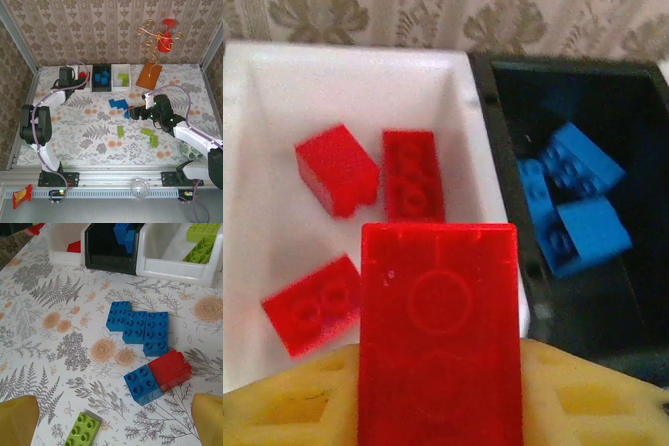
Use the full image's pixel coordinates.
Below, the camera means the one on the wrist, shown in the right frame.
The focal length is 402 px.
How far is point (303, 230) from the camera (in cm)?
23.2
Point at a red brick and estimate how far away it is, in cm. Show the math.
Pixel: (440, 318)
Endpoints: (360, 342), (519, 342)
Size in the image = 519 − 360 = 159 px
Actual size ≈ 3.1 cm
Distance from the camera = focal length × actual size / size in the image = 402 × 3.1 / 159 = 7.8 cm
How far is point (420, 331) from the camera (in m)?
0.078
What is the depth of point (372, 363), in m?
0.077
